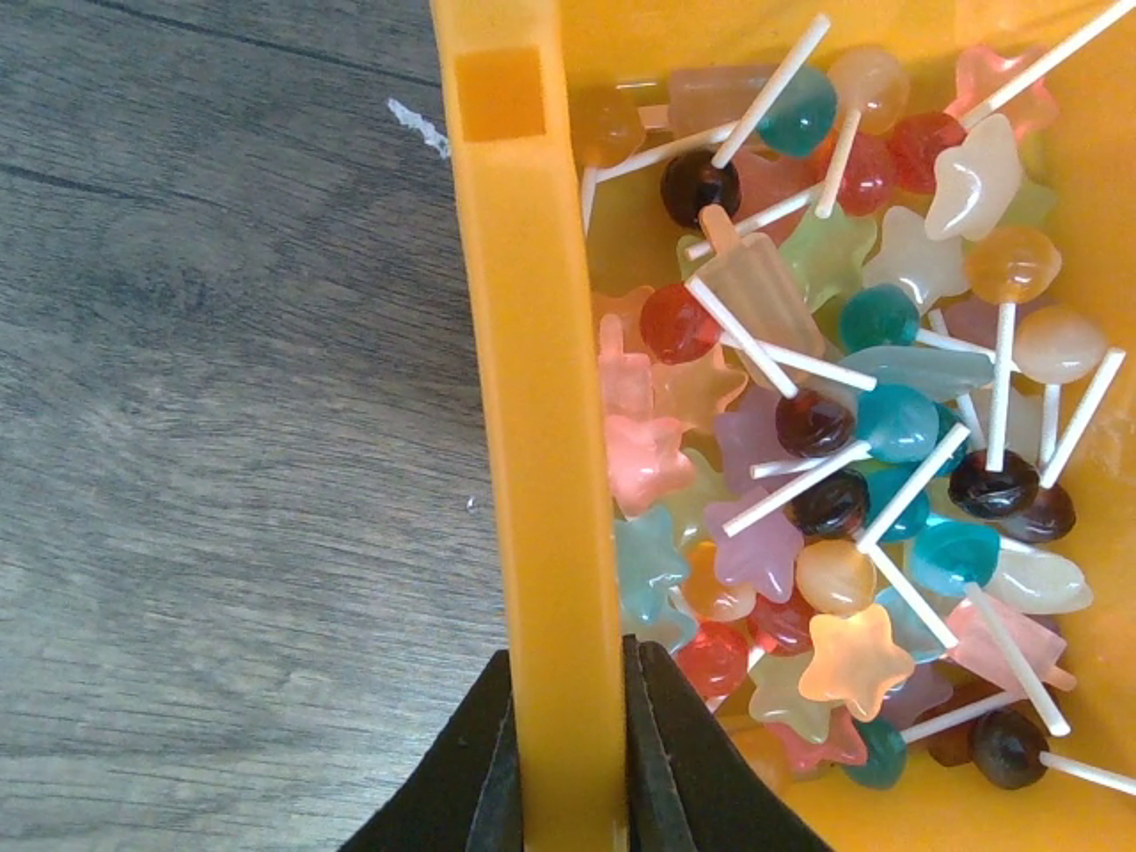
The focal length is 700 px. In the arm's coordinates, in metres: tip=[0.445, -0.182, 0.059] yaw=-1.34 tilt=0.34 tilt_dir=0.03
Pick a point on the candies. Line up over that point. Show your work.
Candies: pixel (852, 426)
Spot straight below the gripper: (579, 685)
Gap right in the image ≈ 0.050 m
Gap up in the image ≈ 0.031 m
Image right, in the arm's axes = (cos(yaw), sin(yaw)) = (cos(-1.34), sin(-1.34)) = (0.229, -0.973)
Image up, in the arm's axes = (-sin(yaw), cos(yaw)) = (0.973, 0.229)
Move = gap right × image right + gap up × image up = 0.050 × (0.229, -0.973) + 0.031 × (0.973, 0.229) = (0.042, -0.042) m
Target = tip + move = (0.445, -0.182) + (0.042, -0.042) = (0.487, -0.224) m
Length of the move = √(0.042² + (-0.042)²) = 0.059 m
Lined up before moving (within 0.02 m)? 0.059 ≥ 0.02, so no
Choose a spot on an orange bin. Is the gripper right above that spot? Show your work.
Orange bin: pixel (533, 355)
Spot straight below the gripper: (579, 685)
Gap right in the image ≈ -0.006 m
Gap up in the image ≈ 0.045 m
Image right, in the arm's axes = (cos(yaw), sin(yaw)) = (cos(-1.34), sin(-1.34)) = (0.229, -0.973)
Image up, in the arm's axes = (-sin(yaw), cos(yaw)) = (0.973, 0.229)
Move = gap right × image right + gap up × image up = -0.006 × (0.229, -0.973) + 0.045 × (0.973, 0.229) = (0.042, 0.016) m
Target = tip + move = (0.445, -0.182) + (0.042, 0.016) = (0.487, -0.166) m
Length of the move = √(0.042² + 0.016²) = 0.045 m
Lined up (within 0.02 m)? 0.045 ≥ 0.02, so no
